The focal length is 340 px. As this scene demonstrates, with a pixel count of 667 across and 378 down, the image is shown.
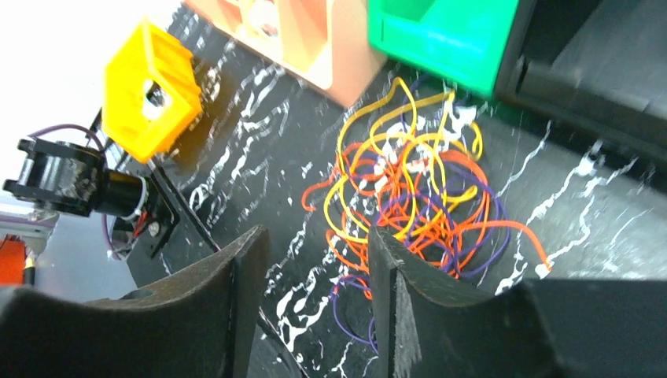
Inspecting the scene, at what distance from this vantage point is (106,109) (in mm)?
474

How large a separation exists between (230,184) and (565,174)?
32.4cm

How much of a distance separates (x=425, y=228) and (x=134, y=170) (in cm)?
48.1

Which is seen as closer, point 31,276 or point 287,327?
point 287,327

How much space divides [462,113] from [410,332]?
0.741 feet

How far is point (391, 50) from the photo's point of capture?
10.91 inches

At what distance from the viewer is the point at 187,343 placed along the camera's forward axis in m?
0.066

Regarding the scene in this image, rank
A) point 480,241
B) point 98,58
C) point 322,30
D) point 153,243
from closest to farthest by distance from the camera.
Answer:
1. point 480,241
2. point 322,30
3. point 153,243
4. point 98,58

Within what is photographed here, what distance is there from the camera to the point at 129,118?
496 mm

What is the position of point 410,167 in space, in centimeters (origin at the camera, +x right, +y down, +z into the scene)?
(6.1, -2.0, 27.5)

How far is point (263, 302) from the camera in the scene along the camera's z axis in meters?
0.323

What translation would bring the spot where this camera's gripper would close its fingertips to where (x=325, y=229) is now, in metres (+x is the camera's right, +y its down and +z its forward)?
(0.000, 0.015, 0.157)

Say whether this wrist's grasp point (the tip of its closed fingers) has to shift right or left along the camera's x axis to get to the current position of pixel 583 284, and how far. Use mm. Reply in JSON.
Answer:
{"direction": "right", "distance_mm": 33}

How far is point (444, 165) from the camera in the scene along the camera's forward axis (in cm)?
26.0

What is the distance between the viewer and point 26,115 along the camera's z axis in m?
0.615

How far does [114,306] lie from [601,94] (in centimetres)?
22.3

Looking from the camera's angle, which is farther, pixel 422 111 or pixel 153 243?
pixel 153 243

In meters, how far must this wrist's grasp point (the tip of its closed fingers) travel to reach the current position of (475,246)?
0.133

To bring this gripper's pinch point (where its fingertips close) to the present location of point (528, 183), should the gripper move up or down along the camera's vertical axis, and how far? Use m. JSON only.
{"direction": "up", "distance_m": 0.023}

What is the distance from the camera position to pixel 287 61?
13.67 inches

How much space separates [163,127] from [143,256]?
0.177 m

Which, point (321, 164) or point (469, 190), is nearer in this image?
point (469, 190)

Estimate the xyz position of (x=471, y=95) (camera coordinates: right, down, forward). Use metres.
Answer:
(0.106, -0.075, 0.263)

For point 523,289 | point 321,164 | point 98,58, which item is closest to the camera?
point 523,289

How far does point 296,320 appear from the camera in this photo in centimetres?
29.6

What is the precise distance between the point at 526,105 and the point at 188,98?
1.311ft

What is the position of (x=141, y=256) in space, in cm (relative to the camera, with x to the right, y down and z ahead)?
(-26.4, 8.7, 46.5)
